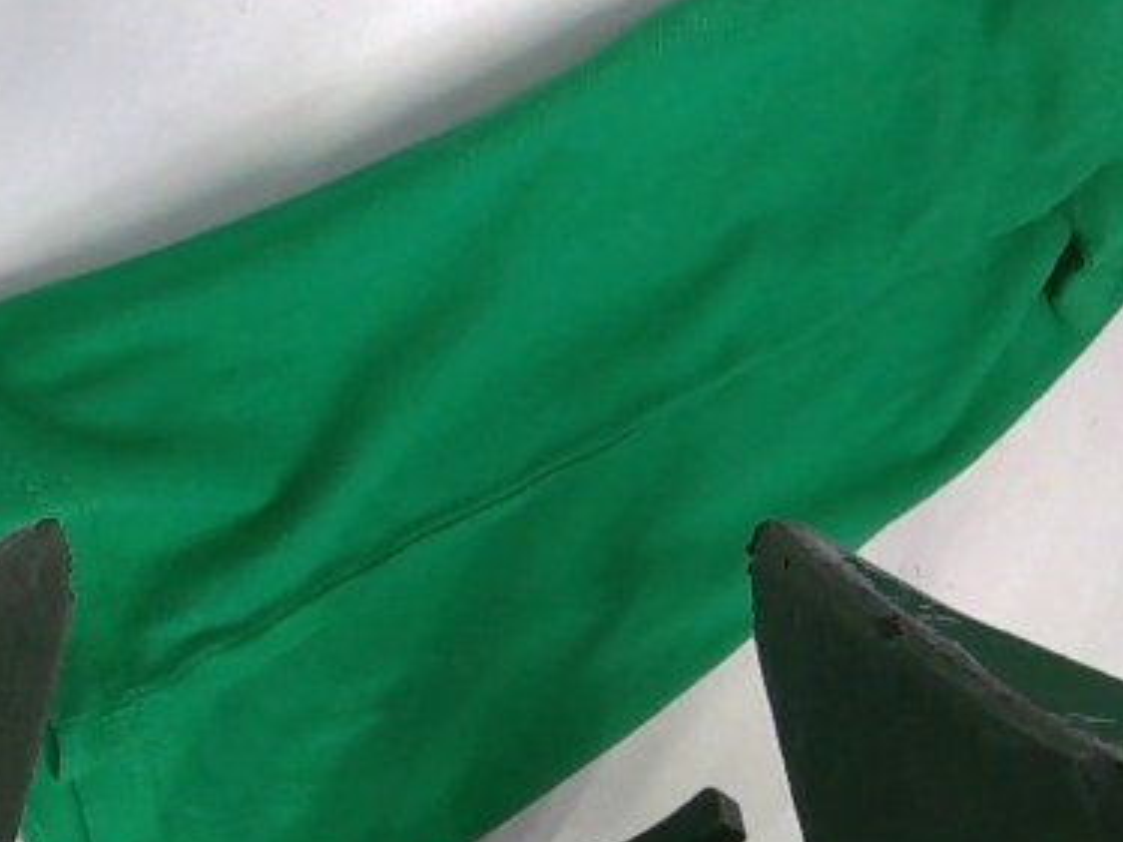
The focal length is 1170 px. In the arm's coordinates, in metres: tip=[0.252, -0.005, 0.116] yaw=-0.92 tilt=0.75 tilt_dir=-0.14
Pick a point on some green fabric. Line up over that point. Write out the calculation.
Green fabric: at (411, 459)
Where the gripper would land: (123, 343)
Offset right in the image: about 0.069 m
Offset up in the image: about -0.044 m
Image right, in the arm's axes = (cos(yaw), sin(yaw)) = (cos(-0.92), sin(-0.92)) = (0.606, -0.796)
Image up, in the arm's axes = (-sin(yaw), cos(yaw)) = (0.796, 0.606)
Move = offset right * image right + offset up * image up = 0.069 * (0.606, -0.796) + (-0.044) * (0.796, 0.606) = (0.007, -0.082) m
New position = tip + move = (0.252, -0.005) + (0.007, -0.082) = (0.259, -0.087) m
Distance to move = sqrt(0.007^2 + (-0.082)^2) = 0.082 m
Lined up to begin with (within 0.02 m)? 0.082 >= 0.02, so no
